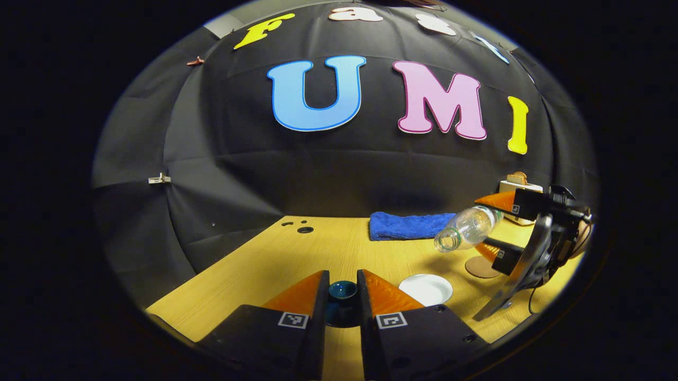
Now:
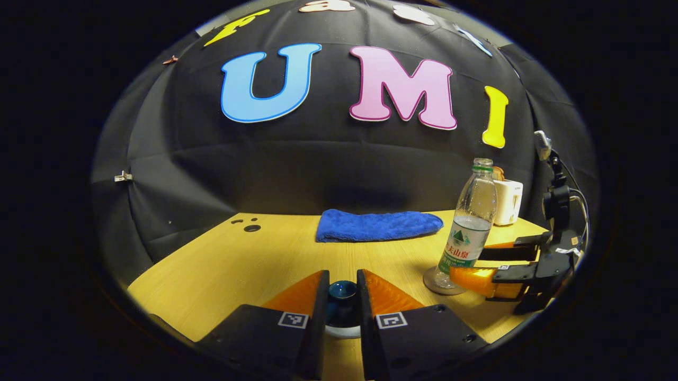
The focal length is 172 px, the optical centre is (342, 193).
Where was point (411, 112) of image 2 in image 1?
[449, 125]
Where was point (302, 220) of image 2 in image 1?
[351, 222]
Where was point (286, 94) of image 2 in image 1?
[340, 106]
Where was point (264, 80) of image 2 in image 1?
[315, 90]
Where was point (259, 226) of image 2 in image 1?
[312, 228]
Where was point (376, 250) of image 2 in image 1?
[424, 246]
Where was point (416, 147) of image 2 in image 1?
[453, 156]
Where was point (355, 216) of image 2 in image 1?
[399, 218]
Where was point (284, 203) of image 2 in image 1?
[335, 206]
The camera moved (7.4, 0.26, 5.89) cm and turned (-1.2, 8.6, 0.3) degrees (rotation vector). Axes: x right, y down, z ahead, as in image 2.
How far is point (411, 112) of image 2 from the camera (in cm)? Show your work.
Same point in image 1: (449, 125)
Lens distortion: too large to triangulate
Depth by eye ≈ 40.9 cm
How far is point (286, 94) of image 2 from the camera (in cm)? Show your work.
Same point in image 1: (340, 106)
Lens distortion: too large to triangulate
Depth by eye ≈ 36.8 cm
